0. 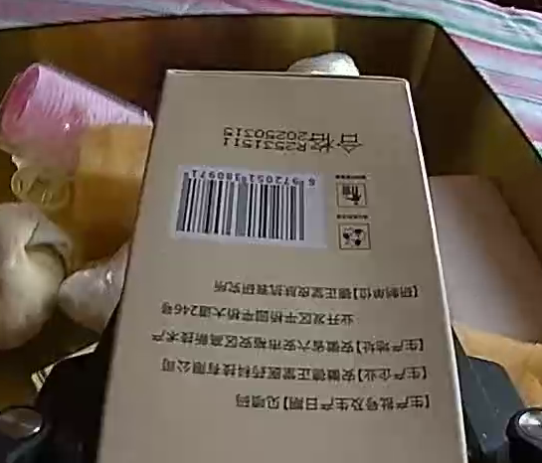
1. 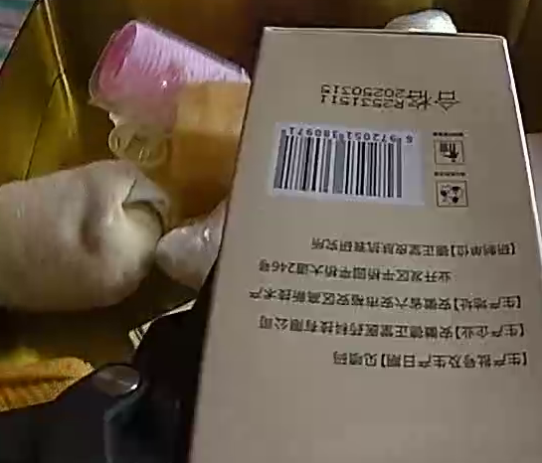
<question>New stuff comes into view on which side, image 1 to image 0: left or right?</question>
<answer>right</answer>
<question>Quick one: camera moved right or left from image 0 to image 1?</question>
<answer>left</answer>
